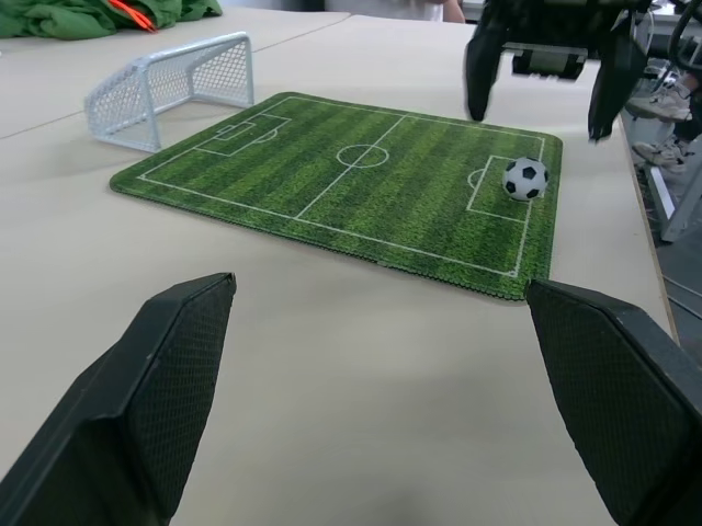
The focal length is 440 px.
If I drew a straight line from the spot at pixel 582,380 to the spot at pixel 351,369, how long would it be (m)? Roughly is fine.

0.08 meters.

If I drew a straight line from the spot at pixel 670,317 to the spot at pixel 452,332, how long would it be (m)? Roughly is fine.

0.10 meters.

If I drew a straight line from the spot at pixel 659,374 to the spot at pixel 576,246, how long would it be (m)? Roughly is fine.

0.16 meters.

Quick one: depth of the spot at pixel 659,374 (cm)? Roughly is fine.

6 centimeters.

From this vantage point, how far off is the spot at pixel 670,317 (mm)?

177 millimeters.

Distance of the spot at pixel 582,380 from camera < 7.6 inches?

Yes.

